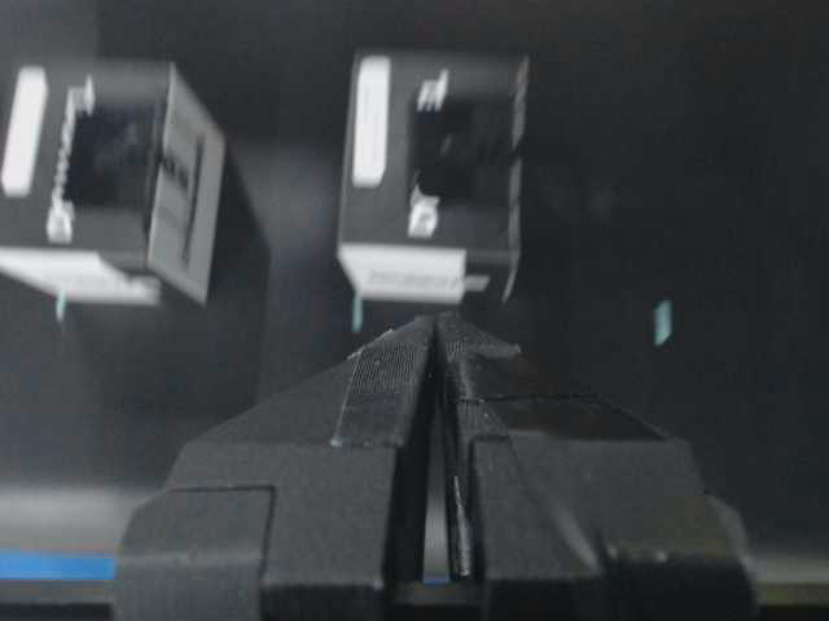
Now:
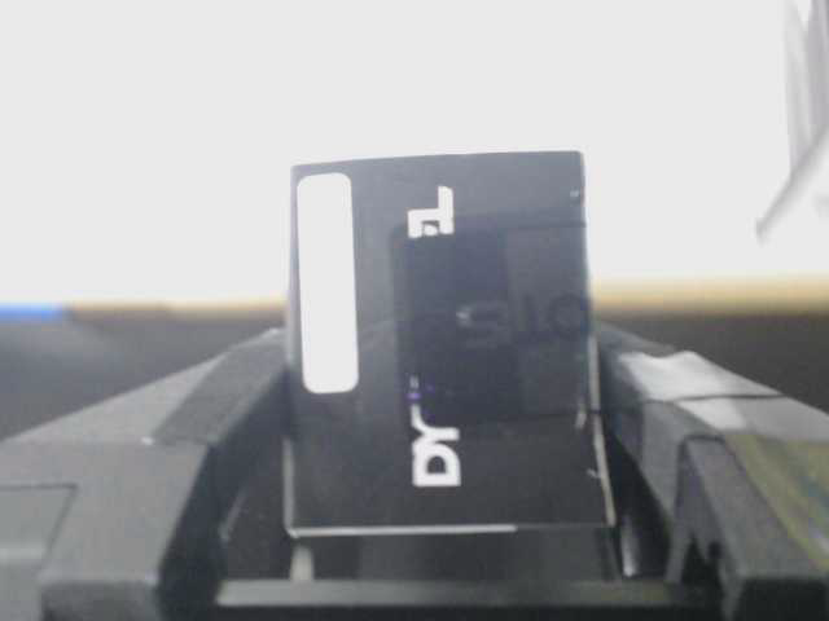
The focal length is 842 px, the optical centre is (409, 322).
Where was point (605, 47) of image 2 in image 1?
out of view
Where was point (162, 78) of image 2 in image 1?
out of view
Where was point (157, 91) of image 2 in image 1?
out of view
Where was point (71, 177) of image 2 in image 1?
out of view
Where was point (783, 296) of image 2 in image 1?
out of view
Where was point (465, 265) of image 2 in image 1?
out of view
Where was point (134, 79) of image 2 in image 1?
out of view
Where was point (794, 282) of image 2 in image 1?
out of view
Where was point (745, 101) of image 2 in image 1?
out of view
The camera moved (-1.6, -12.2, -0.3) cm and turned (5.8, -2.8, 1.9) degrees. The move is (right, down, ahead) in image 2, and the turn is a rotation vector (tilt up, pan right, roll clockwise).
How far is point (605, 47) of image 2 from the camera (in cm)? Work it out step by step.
Match in image 1: out of view, so can't triangulate
Depth ~ 22.5 cm
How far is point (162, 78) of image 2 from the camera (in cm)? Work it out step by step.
Match in image 1: out of view, so can't triangulate
Depth ~ 23.9 cm
